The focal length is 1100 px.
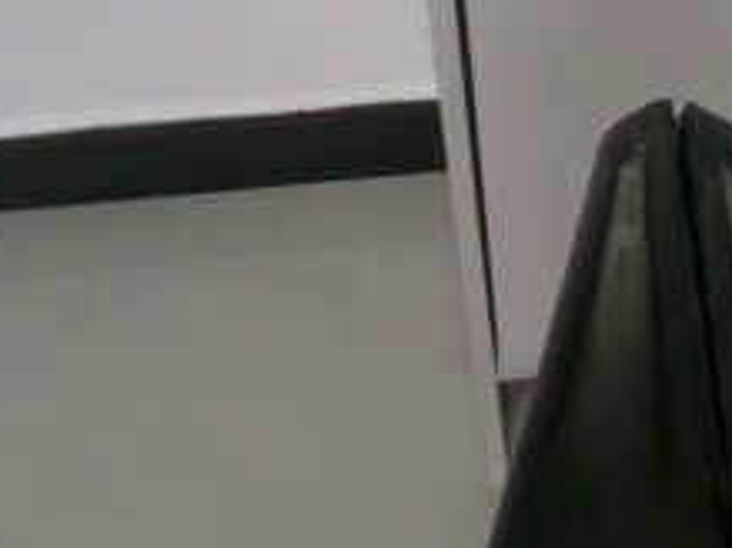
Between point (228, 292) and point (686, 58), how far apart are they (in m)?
0.49

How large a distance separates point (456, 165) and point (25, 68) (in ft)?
1.50

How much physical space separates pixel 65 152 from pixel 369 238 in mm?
229

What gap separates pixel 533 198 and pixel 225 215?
431 millimetres

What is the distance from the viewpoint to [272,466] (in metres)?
0.78

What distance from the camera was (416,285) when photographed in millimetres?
825

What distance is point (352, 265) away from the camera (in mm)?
839

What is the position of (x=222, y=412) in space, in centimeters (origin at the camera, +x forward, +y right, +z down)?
(80.0, -9.3, 9.4)

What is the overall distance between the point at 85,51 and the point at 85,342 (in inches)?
8.17

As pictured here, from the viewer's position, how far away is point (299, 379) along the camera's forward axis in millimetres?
803

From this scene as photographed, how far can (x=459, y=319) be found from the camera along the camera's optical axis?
0.81 meters

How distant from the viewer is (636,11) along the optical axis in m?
0.40

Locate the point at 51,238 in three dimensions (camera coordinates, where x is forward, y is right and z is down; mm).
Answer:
(891, -231, -30)

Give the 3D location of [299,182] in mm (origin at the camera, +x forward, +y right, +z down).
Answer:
(878, -48, -74)

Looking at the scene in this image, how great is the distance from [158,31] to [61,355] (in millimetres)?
242

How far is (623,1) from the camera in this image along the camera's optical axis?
395 millimetres

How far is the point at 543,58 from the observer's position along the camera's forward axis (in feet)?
1.37

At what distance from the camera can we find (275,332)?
2.700 feet
